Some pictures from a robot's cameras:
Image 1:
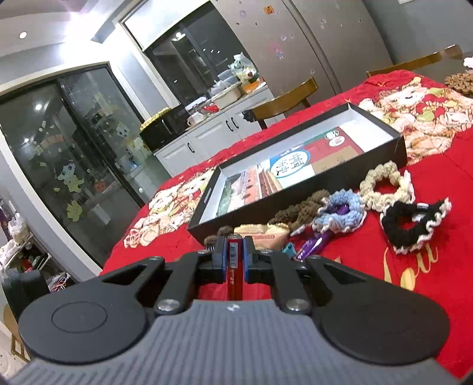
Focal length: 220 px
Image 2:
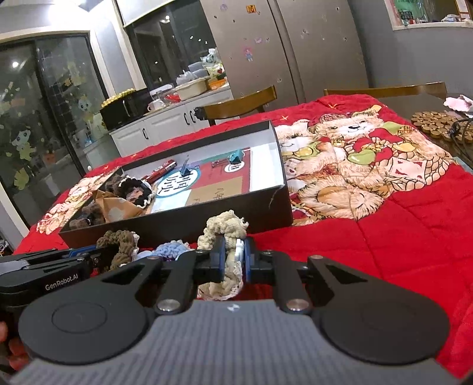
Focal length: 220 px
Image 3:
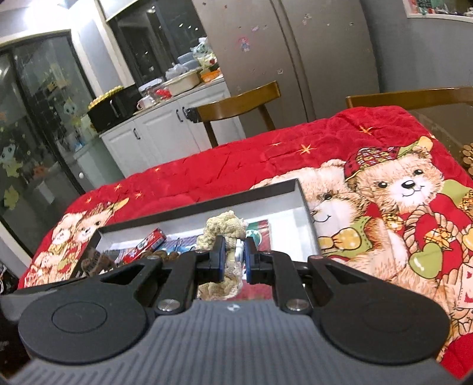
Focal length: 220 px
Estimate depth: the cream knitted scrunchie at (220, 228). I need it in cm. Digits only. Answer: 15
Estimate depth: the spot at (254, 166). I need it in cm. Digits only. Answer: 37
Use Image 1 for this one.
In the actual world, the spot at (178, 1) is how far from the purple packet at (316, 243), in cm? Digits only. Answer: 259
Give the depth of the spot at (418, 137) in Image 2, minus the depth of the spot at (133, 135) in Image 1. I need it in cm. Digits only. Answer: -200
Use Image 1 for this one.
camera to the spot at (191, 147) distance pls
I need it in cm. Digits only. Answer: 210
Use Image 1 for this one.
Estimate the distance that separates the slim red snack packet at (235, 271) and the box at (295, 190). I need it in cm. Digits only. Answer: 17
